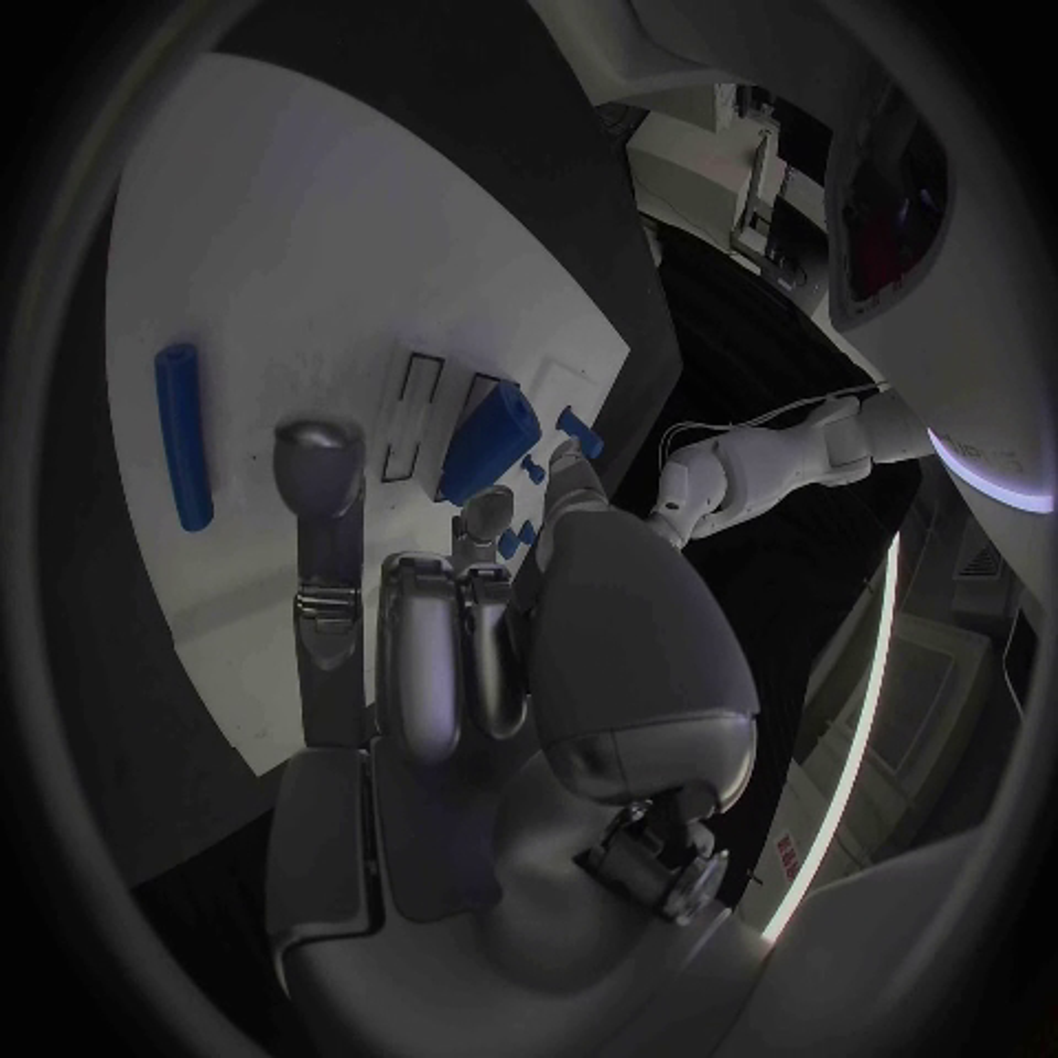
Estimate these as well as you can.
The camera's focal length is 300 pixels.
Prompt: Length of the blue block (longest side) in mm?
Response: approx. 63 mm

